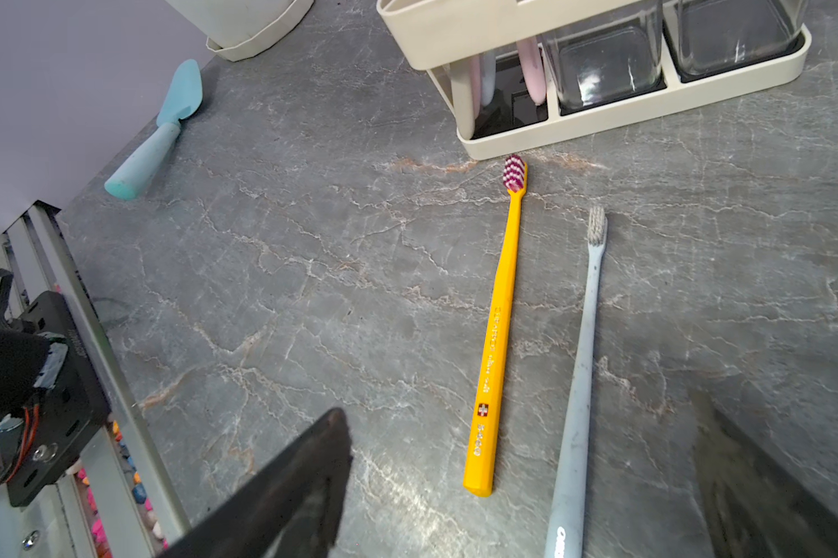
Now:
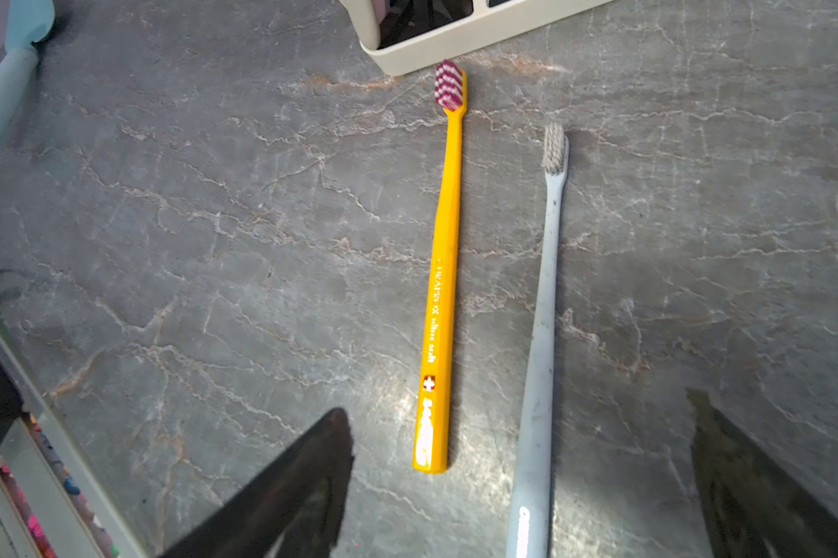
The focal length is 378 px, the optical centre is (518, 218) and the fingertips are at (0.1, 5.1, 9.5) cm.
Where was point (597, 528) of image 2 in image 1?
[625, 556]
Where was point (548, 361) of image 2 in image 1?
[586, 398]
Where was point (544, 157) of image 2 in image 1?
[588, 232]
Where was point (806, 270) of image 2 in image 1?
[804, 336]
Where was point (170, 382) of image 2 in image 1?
[249, 401]
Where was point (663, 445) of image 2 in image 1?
[686, 482]
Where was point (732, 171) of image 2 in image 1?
[740, 252]
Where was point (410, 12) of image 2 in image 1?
[497, 115]
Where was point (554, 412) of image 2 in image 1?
[590, 444]
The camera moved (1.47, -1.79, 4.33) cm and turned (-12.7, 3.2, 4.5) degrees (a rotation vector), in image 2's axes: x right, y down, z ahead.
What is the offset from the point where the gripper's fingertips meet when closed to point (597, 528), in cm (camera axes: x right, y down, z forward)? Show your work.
In image 1: (625, 556)
Lens distortion: small
Corrected for the turn = (625, 556) rotated by (12.7, -3.2, -4.5) degrees = (608, 418)
Parallax in y = 418 − 528 = -110 px
Pixels from centre = 418 − 218 = 200 px
Depth = (focal length × move down − pixels from centre × move ahead) ÷ parallax = (378 × (-1.79) − 200 × 4.33) ÷ (-110) = (-676.62 − 866) ÷ (-110) = -1542.62 ÷ (-110) = 14.0 cm
Right of the camera ≈ 2.9 cm
Down from the camera ≈ 10.7 cm
From the fingertips = (right, down, depth) − fingertips = (2.9, 10.7, 14.0) − (0.1, 5.1, 9.5) = (2.8, 5.6, 4.5) cm
Between the fingers? no
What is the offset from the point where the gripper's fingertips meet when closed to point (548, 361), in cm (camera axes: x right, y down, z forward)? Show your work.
In image 1: (586, 398)
Lens distortion: small
Corrected for the turn = (586, 398) rotated by (12.7, -3.2, -4.5) degrees = (570, 298)
Parallax in y = 298 − 361 = -63 px
Pixels from centre = 298 − 218 = 80 px
Depth = (focal length × move down − pixels from centre × move ahead) ÷ parallax = (378 × (-1.79) − 80 × 4.33) ÷ (-63) = (-676.62 − 346.4) ÷ (-63) = -1023.02 ÷ (-63) = 16.2 cm
Right of the camera ≈ 1.3 cm
Down from the camera ≈ 5.7 cm
From the fingertips = (right, down, depth) − fingertips = (1.3, 5.7, 16.2) − (0.1, 5.1, 9.5) = (1.2, 0.6, 6.7) cm
Between the fingers? no
